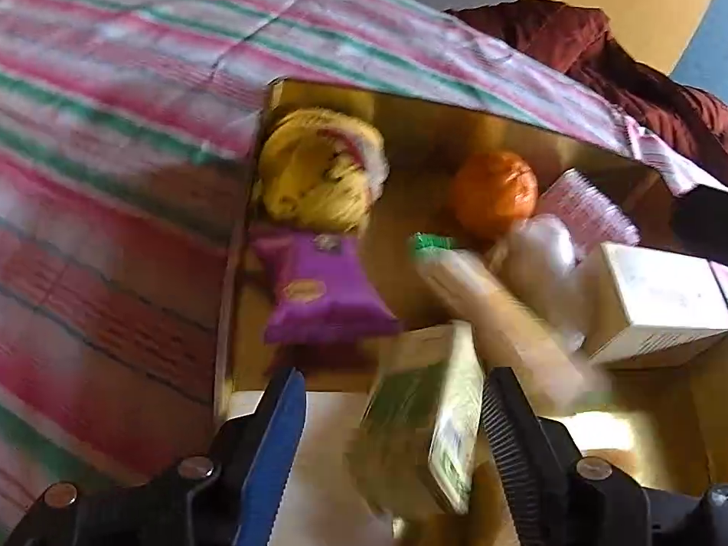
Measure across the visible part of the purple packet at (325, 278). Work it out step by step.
True size ≈ 4.7 cm
Endpoints: (319, 233), (334, 343)
Size in the image = √((334 - 319)² + (343 - 233)²) = 111 px
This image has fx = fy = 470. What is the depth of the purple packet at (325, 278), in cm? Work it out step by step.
Distance = focal length × true size / size in the image = 470 × 4.7 / 111 = 19.9 cm
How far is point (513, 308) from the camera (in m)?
0.198
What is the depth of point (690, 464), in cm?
22.2
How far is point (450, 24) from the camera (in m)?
0.452
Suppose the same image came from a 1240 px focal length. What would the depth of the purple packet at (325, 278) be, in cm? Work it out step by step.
Distance = focal length × true size / size in the image = 1240 × 4.7 / 111 = 52.5 cm
